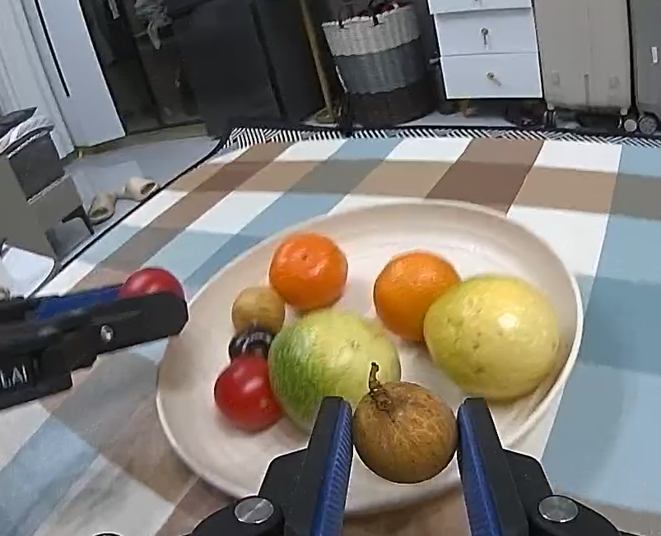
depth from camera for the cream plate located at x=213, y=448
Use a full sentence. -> The distance between the lens and the cream plate located at x=213, y=448 is 8.8 in.
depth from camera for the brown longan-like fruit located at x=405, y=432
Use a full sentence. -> The distance between the lens and the brown longan-like fruit located at x=405, y=432 is 4.6 in.
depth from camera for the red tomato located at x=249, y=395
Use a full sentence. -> The distance between the lens and the red tomato located at x=249, y=395 is 8.7 in.
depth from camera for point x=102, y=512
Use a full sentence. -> The distance between the lens and point x=102, y=512 is 8.6 in.
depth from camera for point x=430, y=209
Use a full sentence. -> The distance between the lens and point x=430, y=209 is 12.4 in.
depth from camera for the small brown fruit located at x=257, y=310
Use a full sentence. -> The distance between the lens and the small brown fruit located at x=257, y=310 is 10.8 in.
